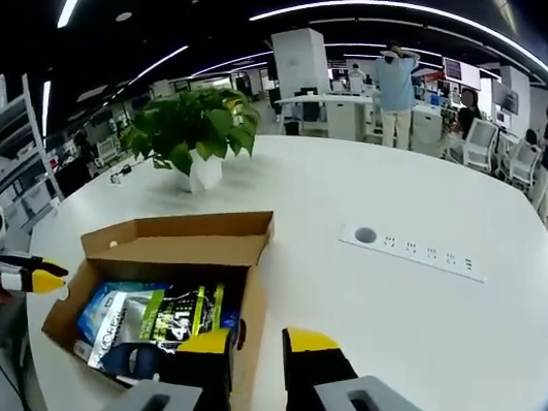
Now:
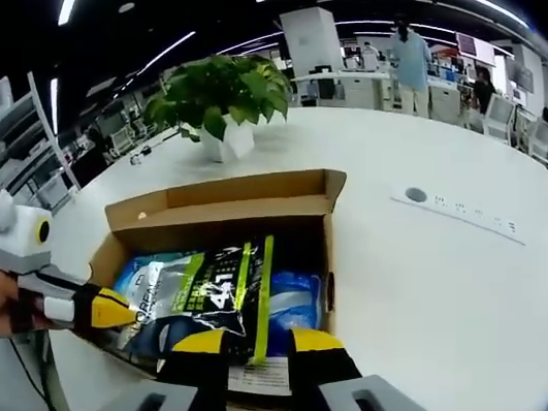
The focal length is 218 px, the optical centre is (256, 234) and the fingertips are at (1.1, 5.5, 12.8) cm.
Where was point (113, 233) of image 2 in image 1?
[87, 260]
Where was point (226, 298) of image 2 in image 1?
[184, 332]
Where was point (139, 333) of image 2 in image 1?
[109, 353]
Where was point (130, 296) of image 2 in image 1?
[100, 317]
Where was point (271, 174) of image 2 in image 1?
[222, 214]
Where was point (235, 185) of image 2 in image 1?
[192, 222]
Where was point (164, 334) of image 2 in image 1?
[133, 357]
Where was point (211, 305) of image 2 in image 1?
[171, 336]
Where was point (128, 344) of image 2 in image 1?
[100, 362]
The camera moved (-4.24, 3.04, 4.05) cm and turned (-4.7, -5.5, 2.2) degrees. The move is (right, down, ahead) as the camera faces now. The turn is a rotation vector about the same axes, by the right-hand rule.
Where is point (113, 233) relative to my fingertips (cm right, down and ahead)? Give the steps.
In image 1: (87, 260)
Lens distortion: too large to triangulate
Estimated depth ≈ 26.5 cm
Right of the camera ≈ -20.7 cm
Down from the camera ≈ -0.2 cm
From the fingertips = (right, down, depth) - fingertips = (-20.7, -0.2, 26.5) - (1.1, 5.5, 12.8) = (-21.8, -5.7, 13.7) cm
Is that point where the fingertips would close? no
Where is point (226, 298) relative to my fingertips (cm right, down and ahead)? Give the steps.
In image 1: (184, 332)
Lens distortion: too large to triangulate
Estimated depth ≈ 16.6 cm
Right of the camera ≈ -2.4 cm
Down from the camera ≈ 5.1 cm
From the fingertips = (right, down, depth) - fingertips = (-2.4, 5.1, 16.6) - (1.1, 5.5, 12.8) = (-3.5, -0.4, 3.8) cm
Is that point where the fingertips would close? no
